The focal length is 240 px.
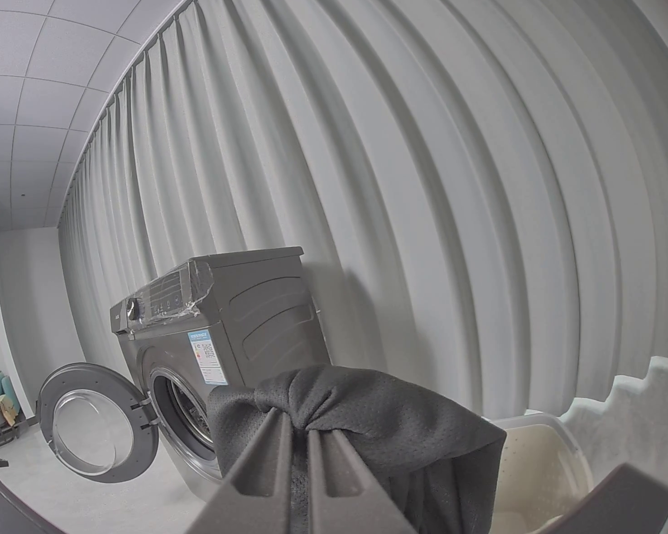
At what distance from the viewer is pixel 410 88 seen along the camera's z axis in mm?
685

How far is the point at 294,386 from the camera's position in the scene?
79mm

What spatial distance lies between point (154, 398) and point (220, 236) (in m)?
0.723

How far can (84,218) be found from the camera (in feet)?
5.727

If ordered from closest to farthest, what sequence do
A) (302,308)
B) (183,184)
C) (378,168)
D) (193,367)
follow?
(193,367) < (302,308) < (378,168) < (183,184)

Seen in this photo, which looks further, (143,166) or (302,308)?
(143,166)

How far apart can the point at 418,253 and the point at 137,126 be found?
199.1 centimetres

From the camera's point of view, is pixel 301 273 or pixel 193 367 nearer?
pixel 193 367

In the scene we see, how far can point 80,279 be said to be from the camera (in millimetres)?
1966

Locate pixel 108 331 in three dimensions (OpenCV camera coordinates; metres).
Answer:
(-2.286, 0.647, 1.668)

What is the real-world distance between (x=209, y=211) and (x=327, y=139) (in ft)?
2.081

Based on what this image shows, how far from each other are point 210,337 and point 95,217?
250.9cm

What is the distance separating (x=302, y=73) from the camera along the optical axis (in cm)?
77.7

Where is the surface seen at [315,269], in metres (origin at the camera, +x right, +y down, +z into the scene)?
(-0.066, 0.011, 0.856)

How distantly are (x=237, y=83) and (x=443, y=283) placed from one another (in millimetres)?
1219

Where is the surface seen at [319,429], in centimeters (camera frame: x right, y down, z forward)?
(-0.3, 5.6, 7.0)

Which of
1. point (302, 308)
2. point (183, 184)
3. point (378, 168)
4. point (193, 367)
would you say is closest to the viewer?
point (193, 367)

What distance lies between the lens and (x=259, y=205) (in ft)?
3.056

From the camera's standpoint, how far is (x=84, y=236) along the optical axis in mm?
1759

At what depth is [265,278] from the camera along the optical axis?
537 millimetres

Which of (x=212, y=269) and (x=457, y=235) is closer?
(x=212, y=269)

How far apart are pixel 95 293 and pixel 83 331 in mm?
1348

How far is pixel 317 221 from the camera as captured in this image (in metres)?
0.874
